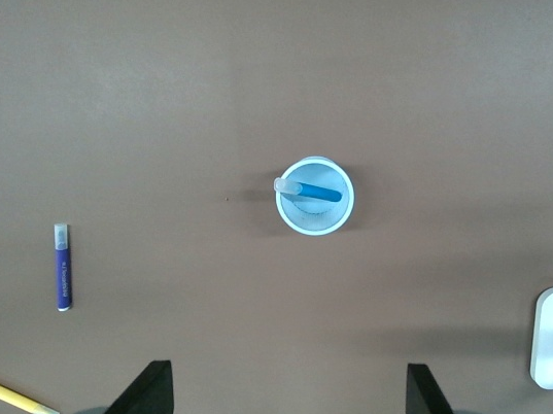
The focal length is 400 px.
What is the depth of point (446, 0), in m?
0.499
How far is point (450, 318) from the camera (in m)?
0.604
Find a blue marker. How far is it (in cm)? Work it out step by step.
Position in the image: (64, 288)
Edges: (61, 223), (65, 310)
Size in pixels = sqrt((65 - 61)**2 + (310 - 223)**2) = 87 px
Real size ~ 13.0 cm
Distance from the camera = focal length * real size / size in pixels = 400 * 13.0 / 87 = 59.8 cm
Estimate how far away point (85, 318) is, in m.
0.599
